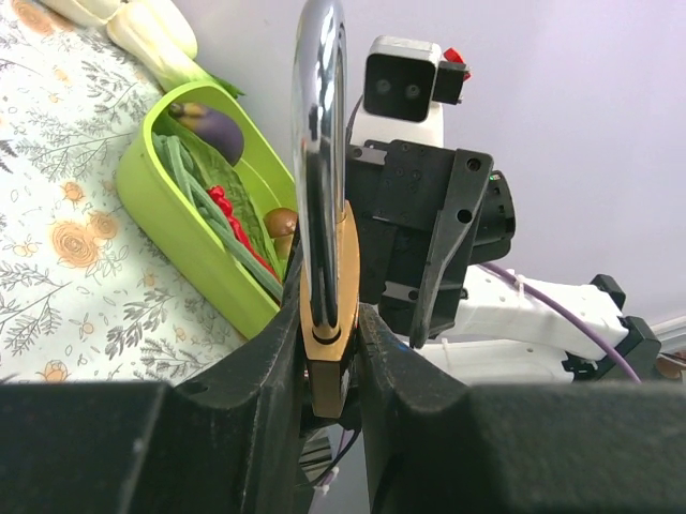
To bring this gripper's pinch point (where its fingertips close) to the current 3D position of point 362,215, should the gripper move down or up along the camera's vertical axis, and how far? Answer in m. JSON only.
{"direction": "up", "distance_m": 0.045}

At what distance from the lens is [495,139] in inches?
25.44

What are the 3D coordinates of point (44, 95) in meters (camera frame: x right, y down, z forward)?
(-0.281, -0.160, 0.402)

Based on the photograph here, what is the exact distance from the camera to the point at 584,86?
1.966 ft

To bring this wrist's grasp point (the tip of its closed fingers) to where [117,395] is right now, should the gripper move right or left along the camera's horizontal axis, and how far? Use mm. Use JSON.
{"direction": "left", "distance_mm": 16}

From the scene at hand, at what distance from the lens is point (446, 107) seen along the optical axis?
2.106ft

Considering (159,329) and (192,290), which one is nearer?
(159,329)

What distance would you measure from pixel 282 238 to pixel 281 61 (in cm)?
29.0

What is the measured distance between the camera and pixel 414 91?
25.0 cm

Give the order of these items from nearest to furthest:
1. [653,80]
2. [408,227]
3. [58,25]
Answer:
1. [408,227]
2. [58,25]
3. [653,80]

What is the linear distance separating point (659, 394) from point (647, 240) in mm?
780

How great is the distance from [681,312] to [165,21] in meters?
0.922

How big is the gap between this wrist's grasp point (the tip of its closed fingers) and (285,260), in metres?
0.471

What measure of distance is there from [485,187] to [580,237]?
55.0 cm

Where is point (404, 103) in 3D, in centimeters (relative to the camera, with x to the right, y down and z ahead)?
(4.3, -9.7, 25.7)

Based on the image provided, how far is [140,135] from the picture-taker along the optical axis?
0.385 metres

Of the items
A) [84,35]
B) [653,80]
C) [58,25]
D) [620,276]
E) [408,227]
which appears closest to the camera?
[408,227]

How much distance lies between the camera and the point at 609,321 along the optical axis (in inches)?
15.58

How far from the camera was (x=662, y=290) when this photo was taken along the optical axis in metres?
0.678

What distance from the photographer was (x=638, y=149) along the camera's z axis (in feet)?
2.014

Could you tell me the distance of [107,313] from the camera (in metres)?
0.362

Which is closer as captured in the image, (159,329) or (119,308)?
(119,308)

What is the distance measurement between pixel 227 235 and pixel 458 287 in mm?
254

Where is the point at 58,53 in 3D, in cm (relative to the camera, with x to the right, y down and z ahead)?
(-29.4, -22.2, 44.3)

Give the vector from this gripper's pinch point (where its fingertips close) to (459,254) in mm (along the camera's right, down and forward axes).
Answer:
(71, -22, 84)

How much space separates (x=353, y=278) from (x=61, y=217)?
0.339 m

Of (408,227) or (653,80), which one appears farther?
(653,80)
